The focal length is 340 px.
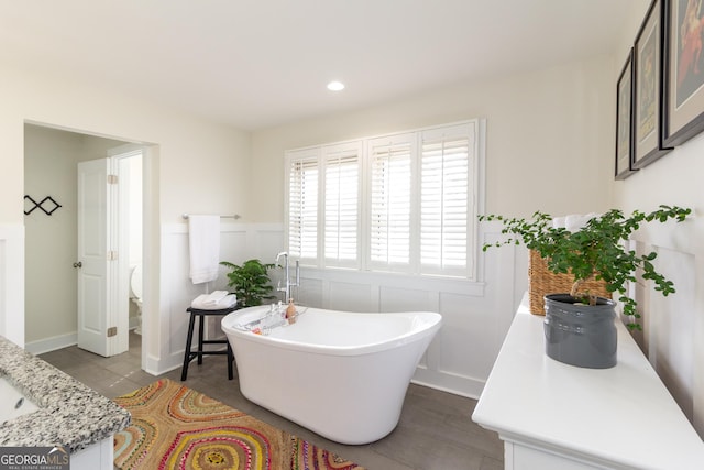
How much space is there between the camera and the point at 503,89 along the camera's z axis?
2.51 m

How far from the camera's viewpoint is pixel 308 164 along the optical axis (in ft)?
11.4

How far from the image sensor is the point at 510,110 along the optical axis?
248 cm

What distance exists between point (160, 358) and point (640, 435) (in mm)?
3494

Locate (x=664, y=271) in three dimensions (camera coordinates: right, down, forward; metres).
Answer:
(0.94, 0.11, 1.02)

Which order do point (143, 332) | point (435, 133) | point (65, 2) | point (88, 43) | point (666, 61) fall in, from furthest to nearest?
point (143, 332), point (435, 133), point (88, 43), point (65, 2), point (666, 61)

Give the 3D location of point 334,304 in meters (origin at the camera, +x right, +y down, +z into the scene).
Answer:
(-0.17, 0.68, 3.31)

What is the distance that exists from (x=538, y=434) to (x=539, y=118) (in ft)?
7.53

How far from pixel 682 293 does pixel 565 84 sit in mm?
1897

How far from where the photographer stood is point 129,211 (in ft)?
12.4

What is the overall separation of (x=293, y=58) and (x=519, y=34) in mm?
1368

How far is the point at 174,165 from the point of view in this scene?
10.5 ft

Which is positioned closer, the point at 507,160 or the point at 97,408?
the point at 97,408

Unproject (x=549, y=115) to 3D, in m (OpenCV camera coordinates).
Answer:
(1.37, -0.83, 2.35)

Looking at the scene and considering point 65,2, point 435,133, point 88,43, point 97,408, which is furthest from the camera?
point 435,133

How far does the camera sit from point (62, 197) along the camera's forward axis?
12.2 feet

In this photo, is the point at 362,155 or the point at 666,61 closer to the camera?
the point at 666,61

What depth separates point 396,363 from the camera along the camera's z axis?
6.71 ft

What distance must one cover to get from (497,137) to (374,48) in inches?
44.2

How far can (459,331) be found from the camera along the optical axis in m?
2.70

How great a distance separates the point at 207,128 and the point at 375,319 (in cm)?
257

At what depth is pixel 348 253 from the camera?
322 cm

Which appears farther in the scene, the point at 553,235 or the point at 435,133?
the point at 435,133
